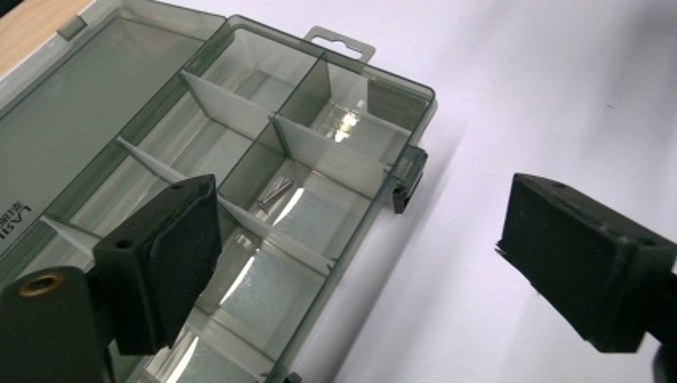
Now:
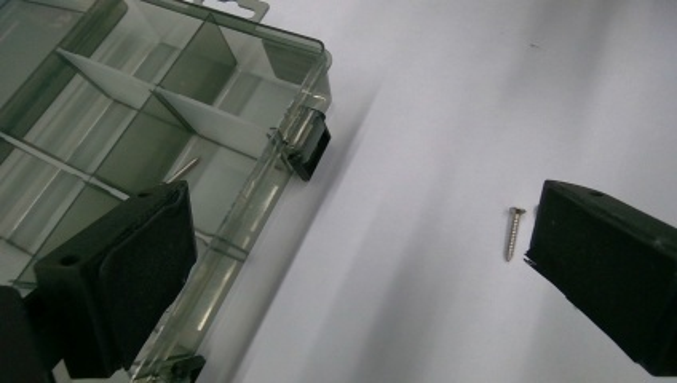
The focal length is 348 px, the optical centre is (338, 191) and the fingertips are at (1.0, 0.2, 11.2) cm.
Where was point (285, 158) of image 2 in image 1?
[390, 192]
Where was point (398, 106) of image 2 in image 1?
[483, 151]
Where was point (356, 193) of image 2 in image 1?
[444, 230]
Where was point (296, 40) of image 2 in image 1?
[406, 85]
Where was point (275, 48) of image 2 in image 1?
[380, 88]
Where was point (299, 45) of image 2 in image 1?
[408, 89]
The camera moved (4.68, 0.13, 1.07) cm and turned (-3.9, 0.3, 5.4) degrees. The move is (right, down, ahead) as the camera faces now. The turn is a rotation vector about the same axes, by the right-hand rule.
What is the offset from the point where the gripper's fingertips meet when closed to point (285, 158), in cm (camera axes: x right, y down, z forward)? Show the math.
In image 1: (390, 192)
Lens distortion: small
Corrected for the turn = (390, 192) rotated by (3.9, -0.3, -5.4) degrees = (387, 163)
Shift in x = 387 - 285 = 102 px
Pixels from centre = 387 - 338 = 49 px
Depth = (focal length * move right - pixels from centre * move ahead) / shift = (348 * 4.68 - 49 * 1.07) / 102 = (1628.64 - 52.43) / 102 = 1576.21 / 102 = 15.5 cm
Right of the camera = (x - centre x) * depth / focal length = (285 - 338) * 15.5 / 348 = -2.4 cm
Down from the camera = (y - centre y) * depth / focal length = (158 - 191) * 15.5 / 348 = -1.5 cm
From the fingertips = (right, down, depth) - fingertips = (-2.4, -1.5, 15.5) - (1.0, 0.2, 11.2) = (-3.4, -1.7, 4.3) cm
Is that point where the fingertips would close? no
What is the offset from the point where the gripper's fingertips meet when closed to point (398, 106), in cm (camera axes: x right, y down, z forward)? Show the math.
In image 1: (483, 151)
Lens distortion: small
Corrected for the turn = (483, 151) rotated by (3.9, -0.3, -5.4) degrees = (477, 113)
Shift in x = 477 - 398 = 79 px
Pixels from centre = 477 - 338 = 139 px
Depth = (focal length * move right - pixels from centre * move ahead) / shift = (348 * 4.68 - 139 * 1.07) / 79 = (1628.64 - 148.73) / 79 = 1479.91 / 79 = 18.7 cm
Right of the camera = (x - centre x) * depth / focal length = (398 - 338) * 18.7 / 348 = 3.2 cm
Down from the camera = (y - centre y) * depth / focal length = (106 - 191) * 18.7 / 348 = -4.6 cm
From the fingertips = (right, down, depth) - fingertips = (3.2, -4.6, 18.7) - (1.0, 0.2, 11.2) = (2.2, -4.8, 7.5) cm
Is that point where the fingertips would close? no
